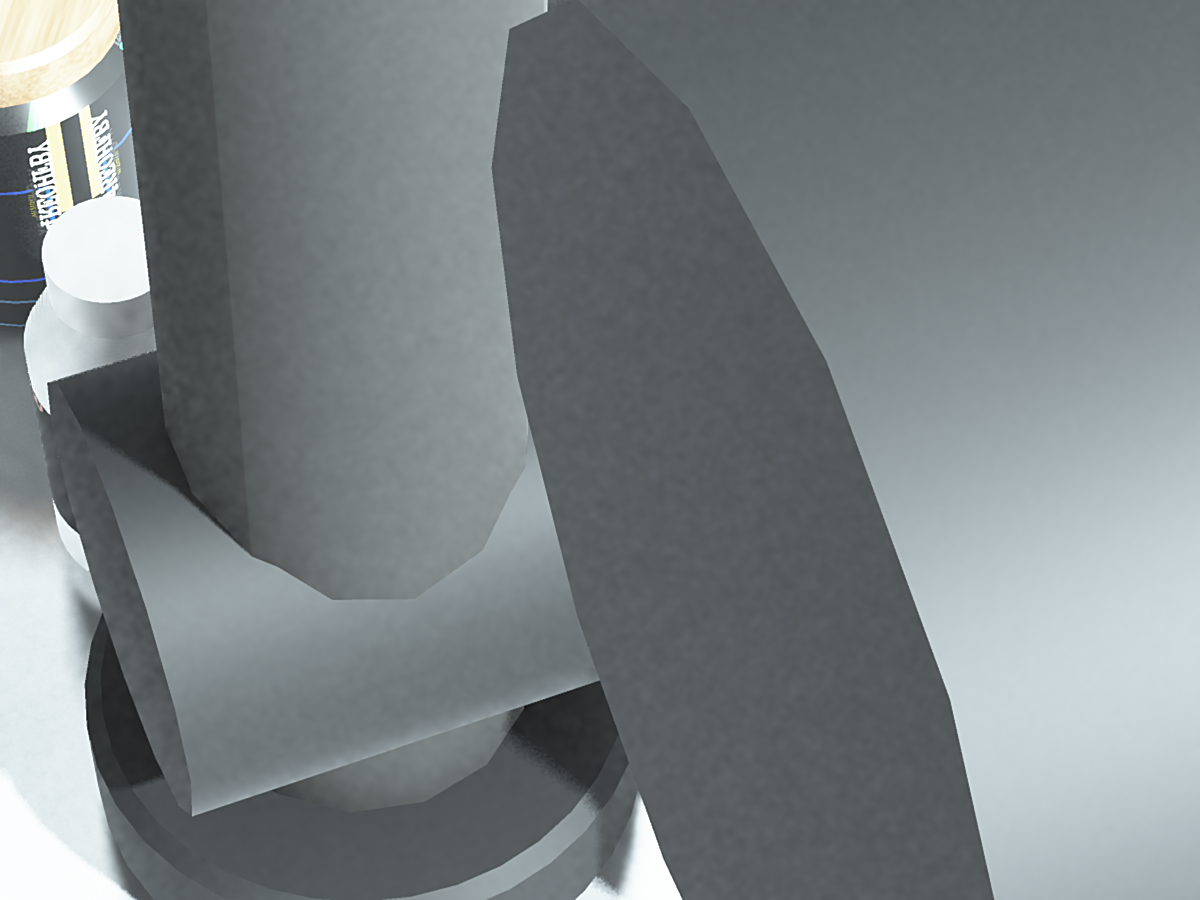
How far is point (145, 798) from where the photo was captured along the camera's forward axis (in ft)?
2.77

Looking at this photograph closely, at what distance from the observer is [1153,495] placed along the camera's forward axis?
232 millimetres

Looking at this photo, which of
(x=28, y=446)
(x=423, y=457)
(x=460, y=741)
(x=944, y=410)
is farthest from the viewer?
(x=28, y=446)

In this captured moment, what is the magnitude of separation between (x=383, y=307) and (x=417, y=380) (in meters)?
0.03

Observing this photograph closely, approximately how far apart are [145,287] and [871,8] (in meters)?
0.60

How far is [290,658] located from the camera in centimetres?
76.9

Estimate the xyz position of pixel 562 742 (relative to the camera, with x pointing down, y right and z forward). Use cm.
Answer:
(6.5, -0.8, 85.4)

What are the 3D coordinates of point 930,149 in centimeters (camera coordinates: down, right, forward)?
(-1.9, 2.1, 24.1)

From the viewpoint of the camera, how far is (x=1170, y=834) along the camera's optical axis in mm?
234

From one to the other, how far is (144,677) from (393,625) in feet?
0.21

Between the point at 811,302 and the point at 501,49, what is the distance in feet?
1.34

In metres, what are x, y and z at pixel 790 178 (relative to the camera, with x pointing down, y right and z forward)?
(-0.017, 0.012, 0.239)

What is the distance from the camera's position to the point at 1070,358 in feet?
0.77

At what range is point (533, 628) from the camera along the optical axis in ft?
2.59

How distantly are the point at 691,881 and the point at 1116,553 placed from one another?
8.8cm

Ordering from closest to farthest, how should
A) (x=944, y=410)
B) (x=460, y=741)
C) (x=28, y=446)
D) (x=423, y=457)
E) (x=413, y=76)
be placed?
(x=944, y=410), (x=413, y=76), (x=423, y=457), (x=460, y=741), (x=28, y=446)

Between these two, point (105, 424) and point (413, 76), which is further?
point (105, 424)

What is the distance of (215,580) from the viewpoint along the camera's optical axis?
0.76m

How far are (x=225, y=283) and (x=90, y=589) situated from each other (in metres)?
0.25

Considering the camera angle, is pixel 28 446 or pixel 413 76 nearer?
pixel 413 76

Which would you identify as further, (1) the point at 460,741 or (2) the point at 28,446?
(2) the point at 28,446

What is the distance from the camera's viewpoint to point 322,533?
0.75m

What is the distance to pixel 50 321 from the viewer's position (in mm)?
859
